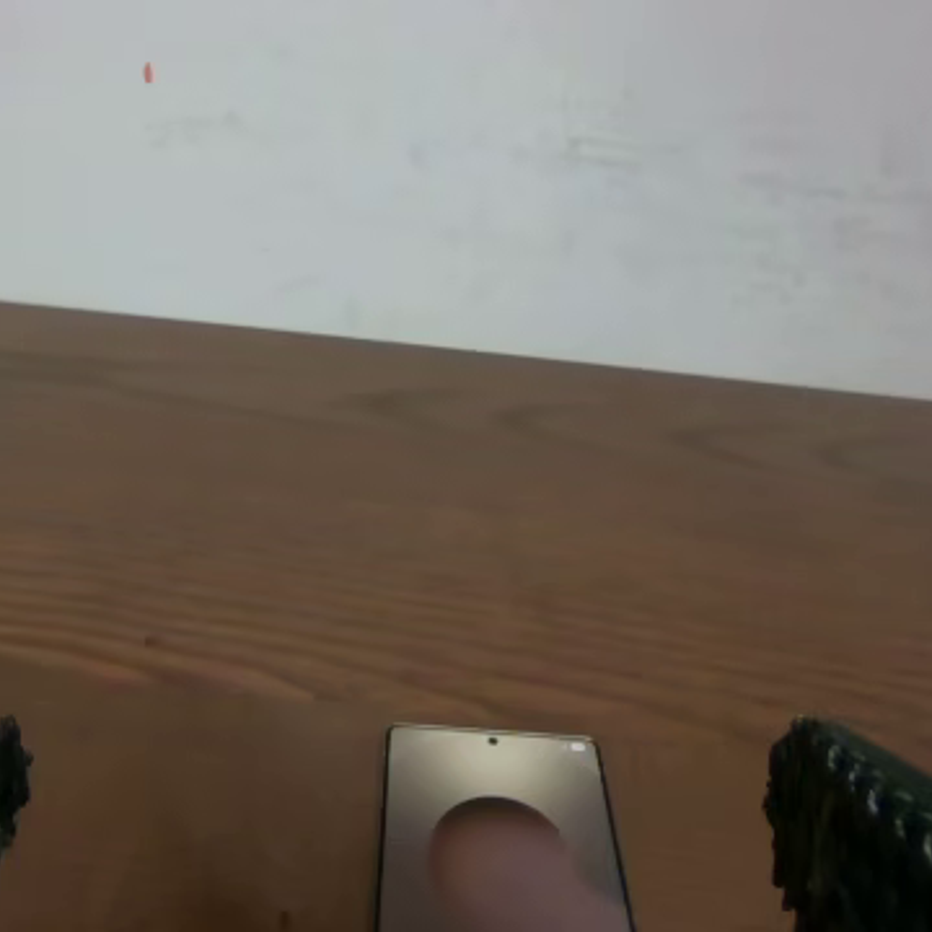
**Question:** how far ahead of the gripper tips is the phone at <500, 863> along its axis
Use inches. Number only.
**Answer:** 4.3

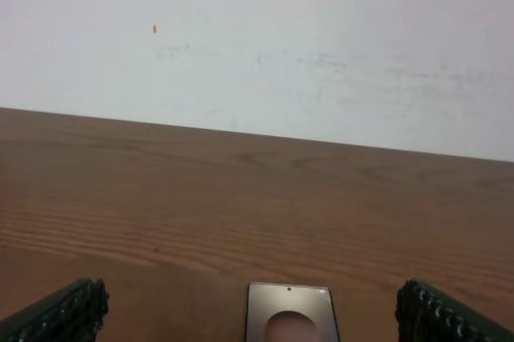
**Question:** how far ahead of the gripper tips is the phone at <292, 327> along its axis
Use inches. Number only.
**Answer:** 4.6

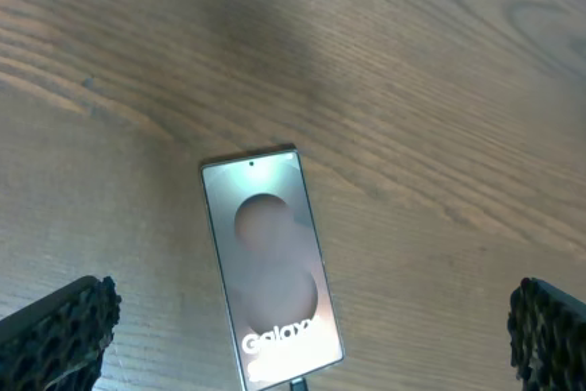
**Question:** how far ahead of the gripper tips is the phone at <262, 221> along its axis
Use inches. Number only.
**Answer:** 7.7

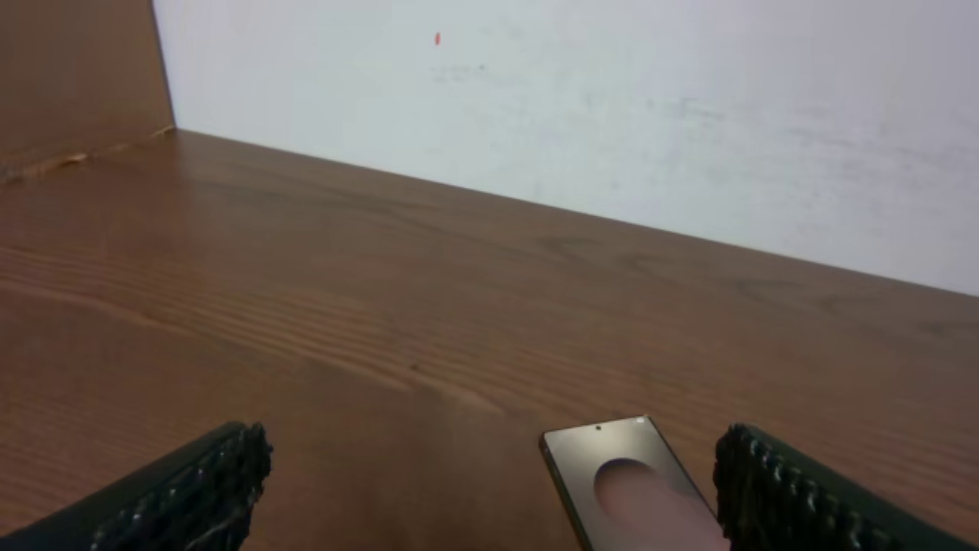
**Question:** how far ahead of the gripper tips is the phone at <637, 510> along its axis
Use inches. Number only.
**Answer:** 4.4

